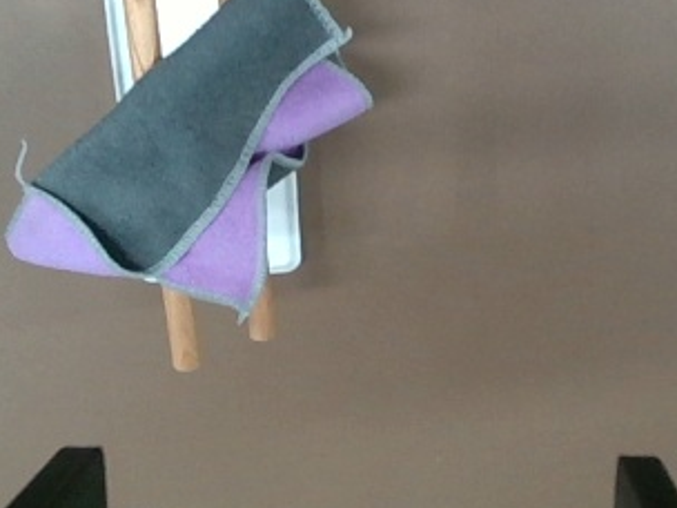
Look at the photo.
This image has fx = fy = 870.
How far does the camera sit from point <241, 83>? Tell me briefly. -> Close to 41.1 centimeters.
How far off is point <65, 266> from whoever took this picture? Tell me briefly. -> About 43.4 centimeters from the camera.
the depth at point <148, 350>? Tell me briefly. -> Approximately 60.7 centimeters.
